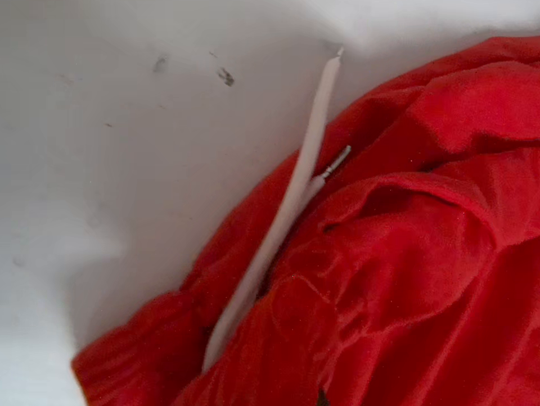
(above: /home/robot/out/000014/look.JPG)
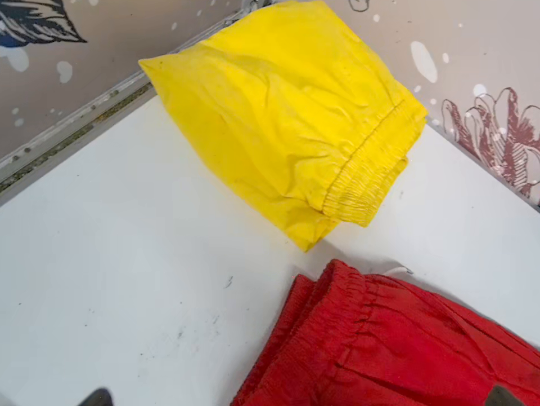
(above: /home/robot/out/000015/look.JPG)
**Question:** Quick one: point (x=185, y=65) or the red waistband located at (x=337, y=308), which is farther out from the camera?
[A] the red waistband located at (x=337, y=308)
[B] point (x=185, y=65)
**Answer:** B

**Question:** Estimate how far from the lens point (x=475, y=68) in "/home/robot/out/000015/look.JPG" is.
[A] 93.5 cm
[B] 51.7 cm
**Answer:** B

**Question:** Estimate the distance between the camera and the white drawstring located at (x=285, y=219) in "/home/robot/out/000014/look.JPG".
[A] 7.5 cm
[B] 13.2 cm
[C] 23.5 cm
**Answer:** B

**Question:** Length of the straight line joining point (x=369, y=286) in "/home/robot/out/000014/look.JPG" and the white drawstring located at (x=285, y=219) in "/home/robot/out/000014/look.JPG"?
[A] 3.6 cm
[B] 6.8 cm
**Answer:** A

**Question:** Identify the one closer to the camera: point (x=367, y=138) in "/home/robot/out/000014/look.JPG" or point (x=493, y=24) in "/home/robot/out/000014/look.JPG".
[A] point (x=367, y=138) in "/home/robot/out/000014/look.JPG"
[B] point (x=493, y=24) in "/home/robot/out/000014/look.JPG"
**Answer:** A

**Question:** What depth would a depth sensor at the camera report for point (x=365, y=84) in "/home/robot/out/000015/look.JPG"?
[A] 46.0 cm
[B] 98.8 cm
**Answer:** A

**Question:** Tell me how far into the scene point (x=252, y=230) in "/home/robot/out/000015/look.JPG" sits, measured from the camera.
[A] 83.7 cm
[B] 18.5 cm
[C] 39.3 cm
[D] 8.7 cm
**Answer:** C

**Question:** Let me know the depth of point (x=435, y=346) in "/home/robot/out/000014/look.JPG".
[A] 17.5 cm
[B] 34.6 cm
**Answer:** A

